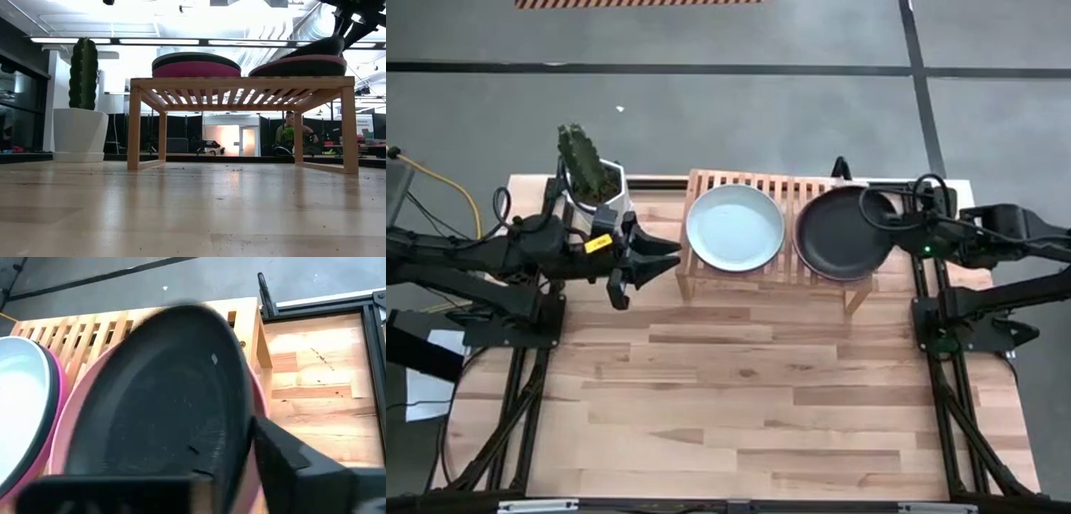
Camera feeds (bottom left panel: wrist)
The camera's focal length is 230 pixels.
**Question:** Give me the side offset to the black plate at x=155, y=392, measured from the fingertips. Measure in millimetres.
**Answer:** left 63 millimetres

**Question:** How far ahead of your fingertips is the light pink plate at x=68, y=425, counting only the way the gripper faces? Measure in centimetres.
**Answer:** about 10.0 centimetres

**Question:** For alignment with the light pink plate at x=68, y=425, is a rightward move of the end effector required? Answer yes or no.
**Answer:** no

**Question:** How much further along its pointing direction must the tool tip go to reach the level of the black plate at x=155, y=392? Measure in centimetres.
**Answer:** about 8.5 centimetres

